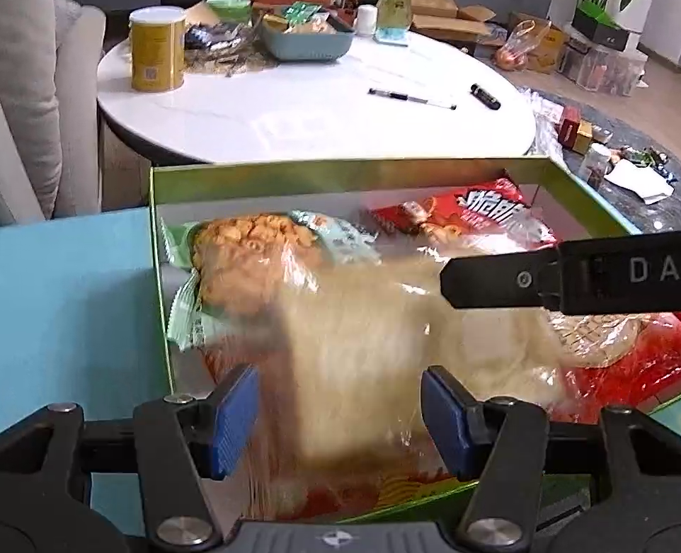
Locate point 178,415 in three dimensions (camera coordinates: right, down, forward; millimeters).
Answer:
(-31, 27, 98)

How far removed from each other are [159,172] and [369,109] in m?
0.544

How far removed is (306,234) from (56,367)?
5.92 inches

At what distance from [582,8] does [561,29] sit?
6.92 inches

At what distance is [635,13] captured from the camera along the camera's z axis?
2496 millimetres

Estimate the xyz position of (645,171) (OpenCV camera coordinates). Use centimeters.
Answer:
(61.7, -20.6, 93.2)

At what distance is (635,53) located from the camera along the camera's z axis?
2386 millimetres

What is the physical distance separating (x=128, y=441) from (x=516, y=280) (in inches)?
4.26

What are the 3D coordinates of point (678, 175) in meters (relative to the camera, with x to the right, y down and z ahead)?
(0.754, -0.216, 0.995)

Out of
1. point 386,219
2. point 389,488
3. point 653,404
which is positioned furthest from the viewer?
point 386,219

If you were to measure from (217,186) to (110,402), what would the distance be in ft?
0.423

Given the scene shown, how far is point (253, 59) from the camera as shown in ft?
2.819

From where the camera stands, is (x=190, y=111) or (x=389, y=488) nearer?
(x=389, y=488)

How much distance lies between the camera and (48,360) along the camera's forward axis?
24.7cm

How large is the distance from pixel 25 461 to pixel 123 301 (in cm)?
22.0

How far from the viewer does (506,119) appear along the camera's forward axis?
824mm

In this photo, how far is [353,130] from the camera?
2.288 ft

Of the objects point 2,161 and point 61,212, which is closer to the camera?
point 2,161

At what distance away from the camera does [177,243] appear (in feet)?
0.879

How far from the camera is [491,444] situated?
0.096 meters

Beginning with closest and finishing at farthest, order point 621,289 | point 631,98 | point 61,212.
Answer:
point 621,289, point 61,212, point 631,98

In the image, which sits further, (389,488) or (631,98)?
(631,98)

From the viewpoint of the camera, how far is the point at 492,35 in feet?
7.660
